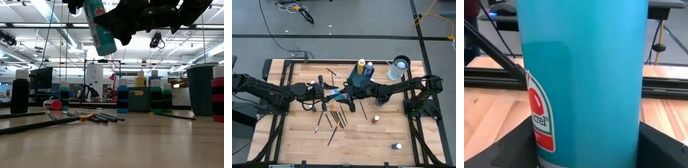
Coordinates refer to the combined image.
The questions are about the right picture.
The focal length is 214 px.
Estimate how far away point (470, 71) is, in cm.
56.6
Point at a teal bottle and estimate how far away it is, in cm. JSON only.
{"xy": [581, 95], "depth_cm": 6.9}
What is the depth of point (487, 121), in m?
0.435
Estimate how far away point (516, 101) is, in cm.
49.4
